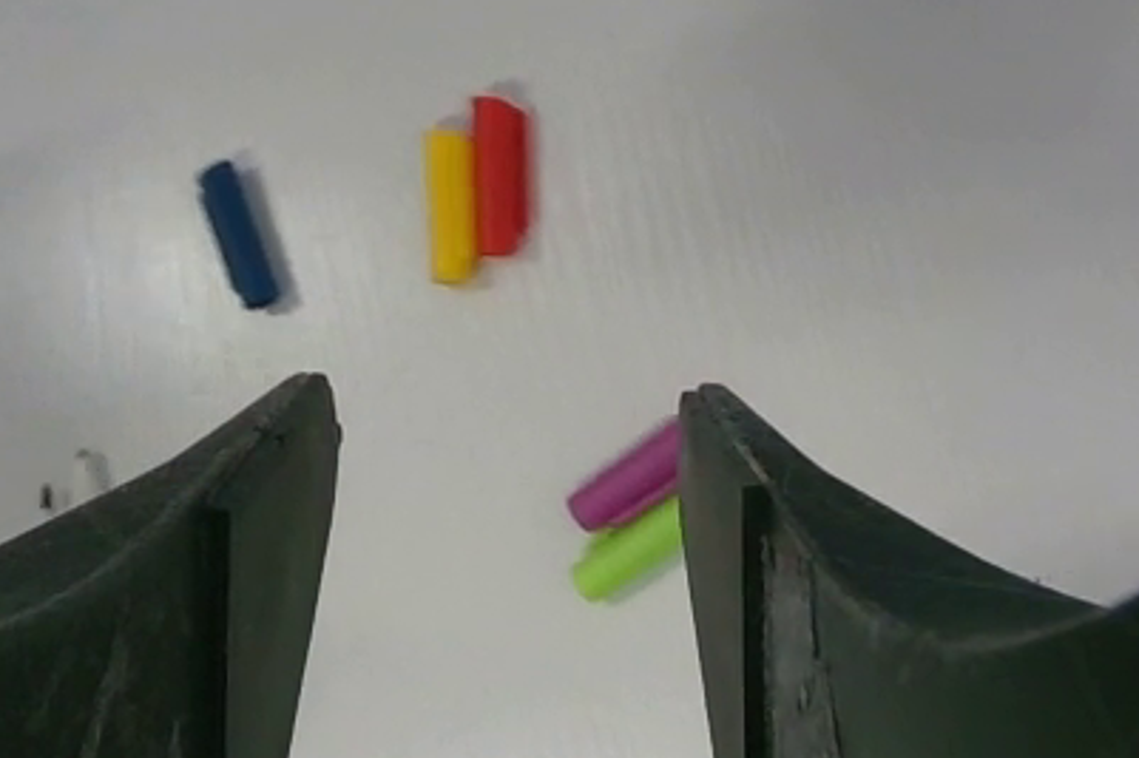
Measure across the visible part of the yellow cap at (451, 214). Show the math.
Real size ~ 4.1 cm
Edge pixels: (446, 128), (456, 284)
Size in pixels = sqrt((456 - 446)**2 + (284 - 128)**2) = 156 px
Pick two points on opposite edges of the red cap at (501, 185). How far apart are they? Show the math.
Real size ~ 4.2 cm
Edge pixels: (501, 97), (501, 256)
Size in pixels = 256 - 97 = 159 px
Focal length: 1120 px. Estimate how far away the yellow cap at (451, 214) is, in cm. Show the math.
Distance from the camera = focal length * real size / size in pixels = 1120 * 4.1 / 156 = 29.4 cm
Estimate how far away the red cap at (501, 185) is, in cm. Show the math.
Distance from the camera = focal length * real size / size in pixels = 1120 * 4.2 / 159 = 29.6 cm
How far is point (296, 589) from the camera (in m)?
0.13
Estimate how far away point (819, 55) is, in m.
0.28
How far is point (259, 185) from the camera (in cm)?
31.7
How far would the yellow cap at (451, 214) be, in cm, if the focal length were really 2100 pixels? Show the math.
Distance from the camera = focal length * real size / size in pixels = 2100 * 4.1 / 156 = 55.2 cm
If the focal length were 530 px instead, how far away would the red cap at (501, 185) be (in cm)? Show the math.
Distance from the camera = focal length * real size / size in pixels = 530 * 4.2 / 159 = 14.0 cm
